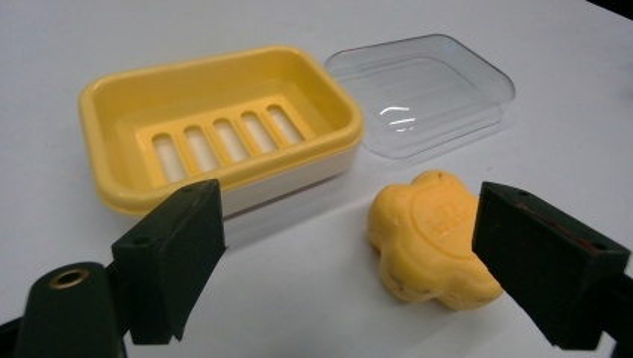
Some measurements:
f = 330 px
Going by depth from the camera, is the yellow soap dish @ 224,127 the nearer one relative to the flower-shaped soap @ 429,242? No
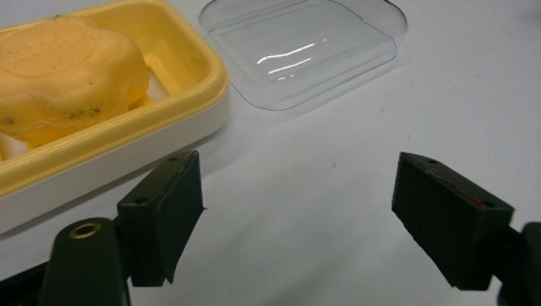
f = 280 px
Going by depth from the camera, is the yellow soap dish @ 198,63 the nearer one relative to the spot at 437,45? Yes
